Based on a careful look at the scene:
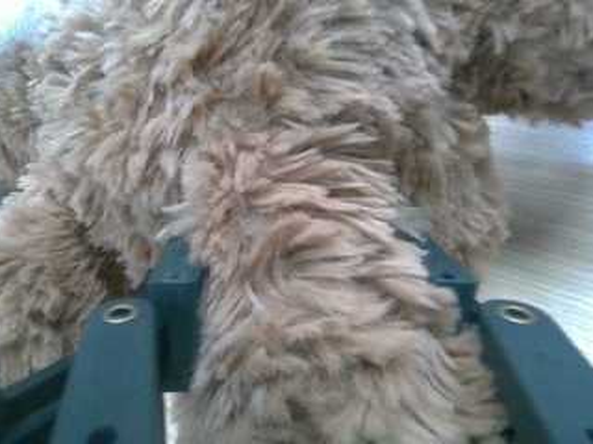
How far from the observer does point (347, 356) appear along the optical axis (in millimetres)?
65

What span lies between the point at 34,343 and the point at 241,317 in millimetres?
55

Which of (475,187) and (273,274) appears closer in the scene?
(273,274)

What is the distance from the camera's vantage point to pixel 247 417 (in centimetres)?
6.4

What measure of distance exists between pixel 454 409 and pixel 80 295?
85 millimetres

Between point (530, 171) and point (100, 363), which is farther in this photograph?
point (530, 171)

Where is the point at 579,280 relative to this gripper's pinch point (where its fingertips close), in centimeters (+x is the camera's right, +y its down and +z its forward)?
(8.9, 1.0, 2.0)

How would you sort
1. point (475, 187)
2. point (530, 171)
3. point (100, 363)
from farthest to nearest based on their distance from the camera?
point (530, 171) → point (475, 187) → point (100, 363)

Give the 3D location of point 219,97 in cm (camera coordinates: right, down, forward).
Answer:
(-1.6, -2.5, 8.0)

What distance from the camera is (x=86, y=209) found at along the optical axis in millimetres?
93

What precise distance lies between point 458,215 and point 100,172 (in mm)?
85

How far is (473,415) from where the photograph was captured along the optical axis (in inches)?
2.49

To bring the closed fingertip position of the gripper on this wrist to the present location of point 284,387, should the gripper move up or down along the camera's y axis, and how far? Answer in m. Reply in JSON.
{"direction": "down", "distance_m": 0.018}

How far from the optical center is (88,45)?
9.1 cm

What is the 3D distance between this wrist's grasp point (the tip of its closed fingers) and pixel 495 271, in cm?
7.4

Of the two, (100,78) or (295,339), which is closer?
(295,339)

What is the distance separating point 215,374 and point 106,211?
48 mm

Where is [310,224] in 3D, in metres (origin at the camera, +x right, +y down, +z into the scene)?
(0.002, 0.001, 0.076)

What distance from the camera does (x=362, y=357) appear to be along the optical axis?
0.213 ft

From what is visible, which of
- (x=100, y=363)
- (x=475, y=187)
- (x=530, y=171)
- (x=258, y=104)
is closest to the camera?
(x=100, y=363)

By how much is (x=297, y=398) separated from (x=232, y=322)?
16 millimetres

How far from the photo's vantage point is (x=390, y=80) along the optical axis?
0.281 feet

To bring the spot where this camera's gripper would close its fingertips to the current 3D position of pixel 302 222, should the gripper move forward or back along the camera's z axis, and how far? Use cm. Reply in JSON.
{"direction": "back", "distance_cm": 3.7}

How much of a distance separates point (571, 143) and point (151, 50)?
0.164m

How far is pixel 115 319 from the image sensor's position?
0.068 meters

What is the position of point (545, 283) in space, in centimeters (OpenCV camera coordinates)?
(7.8, 2.0, 13.4)

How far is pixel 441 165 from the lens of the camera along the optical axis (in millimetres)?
97
